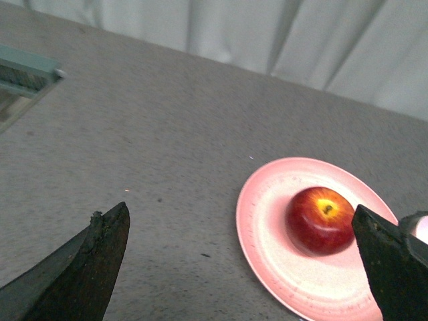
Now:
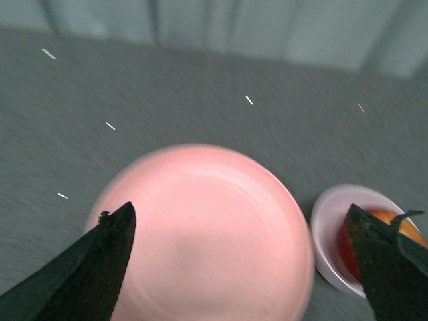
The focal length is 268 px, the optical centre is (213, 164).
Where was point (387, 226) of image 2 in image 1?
on the gripper
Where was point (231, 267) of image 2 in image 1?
hidden
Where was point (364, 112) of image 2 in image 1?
out of view
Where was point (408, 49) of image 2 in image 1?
out of view
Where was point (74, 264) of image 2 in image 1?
on the gripper
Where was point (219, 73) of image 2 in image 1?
[321, 108]
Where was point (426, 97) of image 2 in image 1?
out of view
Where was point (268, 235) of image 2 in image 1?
hidden
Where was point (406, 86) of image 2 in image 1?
out of view
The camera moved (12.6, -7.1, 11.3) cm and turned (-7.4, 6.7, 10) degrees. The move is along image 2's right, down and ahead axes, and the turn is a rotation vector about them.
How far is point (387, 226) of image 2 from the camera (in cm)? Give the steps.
Match in image 1: it moves with the camera, so can't triangulate
Depth by eye ≈ 8.6 cm
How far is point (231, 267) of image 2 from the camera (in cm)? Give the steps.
Match in image 1: hidden, so can't triangulate
Depth by eye ≈ 27.8 cm
